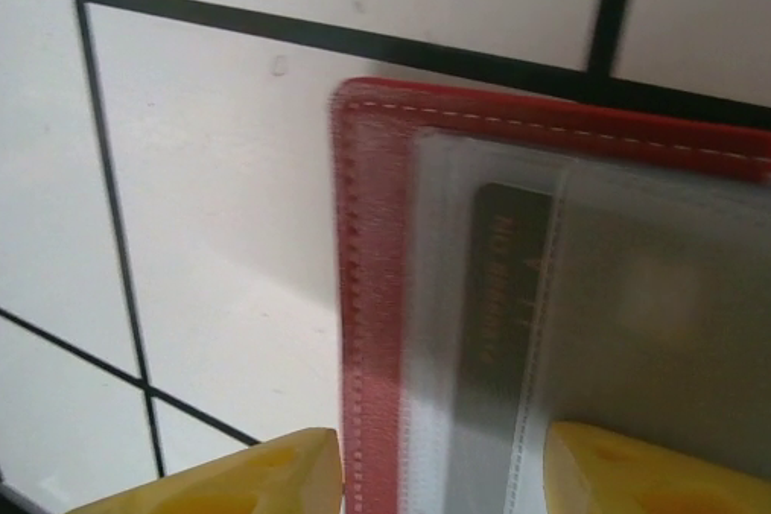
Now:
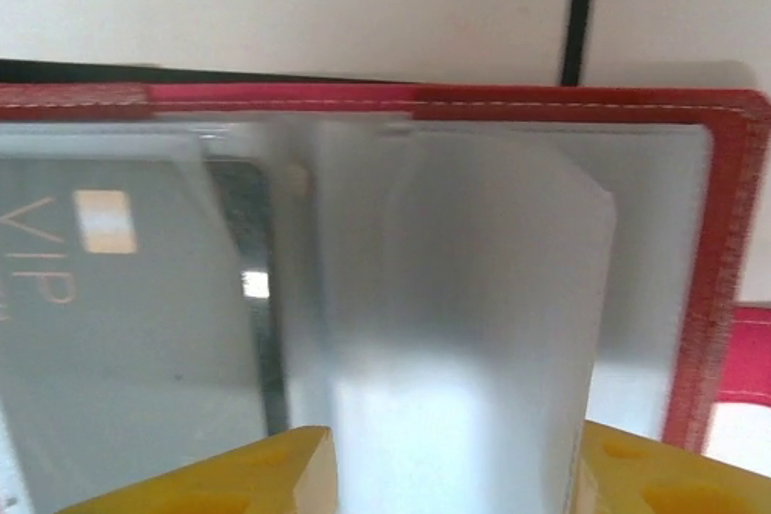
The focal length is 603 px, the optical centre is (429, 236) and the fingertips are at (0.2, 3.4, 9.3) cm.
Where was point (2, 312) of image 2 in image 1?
[487, 353]
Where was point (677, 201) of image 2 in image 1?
out of view
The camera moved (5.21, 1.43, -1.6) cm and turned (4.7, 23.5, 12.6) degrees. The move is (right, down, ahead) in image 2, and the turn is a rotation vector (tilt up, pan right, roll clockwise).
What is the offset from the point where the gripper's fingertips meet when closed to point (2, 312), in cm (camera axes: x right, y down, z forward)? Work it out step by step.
Same point in image 1: (487, 353)
Lens distortion: small
Corrected for the turn = (487, 353) rotated by (-4.7, -23.5, -12.6) degrees = (266, 423)
Shift in x = 266 - 2 = 264 px
Pixels from centre = 266 - 429 = -163 px
Depth = (focal length * move right - pixels from centre * move ahead) / shift = (603 * 5.21 - (-163) * (-1.6)) / 264 = (3141.63 - 260.8) / 264 = 2880.83 / 264 = 10.9 cm
Right of the camera = (x - centre x) * depth / focal length = (2 - 429) * 10.9 / 603 = -7.7 cm
Down from the camera = (y - centre y) * depth / focal length = (312 - 236) * 10.9 / 603 = 1.4 cm
From the fingertips = (right, down, depth) - fingertips = (-7.7, 1.4, 10.9) - (0.2, 3.4, 9.3) = (-7.9, -2.0, 1.6) cm
Between the fingers? no
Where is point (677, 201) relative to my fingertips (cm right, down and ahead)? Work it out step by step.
Same point in image 1: out of view, so can't triangulate
Depth ≈ 10.2 cm
Right of the camera = (x - centre x) * depth / focal length = (677 - 429) * 10.2 / 603 = 4.2 cm
Down from the camera = (y - centre y) * depth / focal length = (201 - 236) * 10.2 / 603 = -0.6 cm
From the fingertips = (right, down, depth) - fingertips = (4.2, -0.6, 10.2) - (0.2, 3.4, 9.3) = (4.0, -4.0, 0.9) cm
Between the fingers? no
